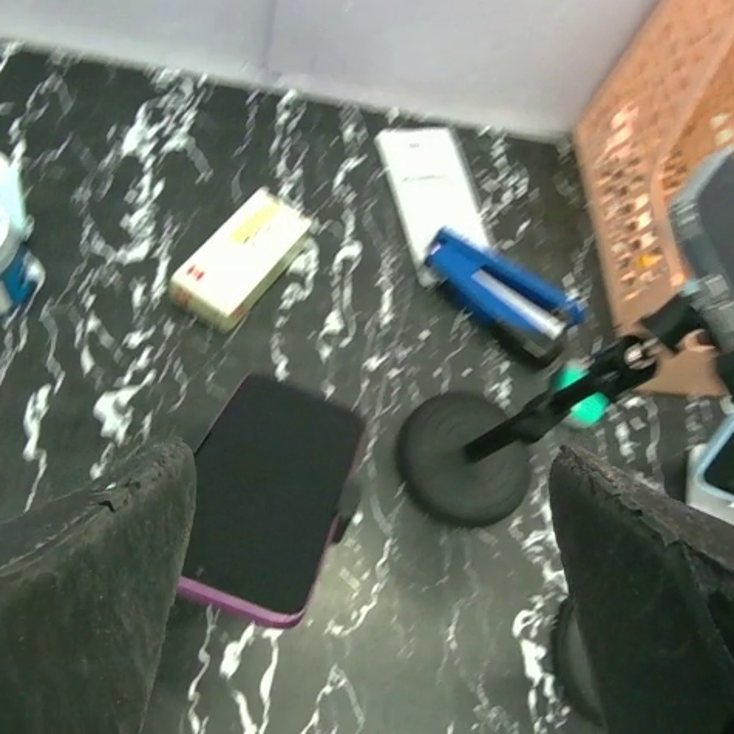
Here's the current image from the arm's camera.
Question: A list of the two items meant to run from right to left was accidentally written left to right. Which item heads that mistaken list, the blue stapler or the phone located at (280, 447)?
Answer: the phone

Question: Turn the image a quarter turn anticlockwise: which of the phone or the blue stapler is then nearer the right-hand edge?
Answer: the phone

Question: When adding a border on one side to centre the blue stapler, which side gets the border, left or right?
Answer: right

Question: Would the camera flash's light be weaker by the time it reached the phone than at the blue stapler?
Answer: no

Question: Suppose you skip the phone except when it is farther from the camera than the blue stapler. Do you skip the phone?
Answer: yes

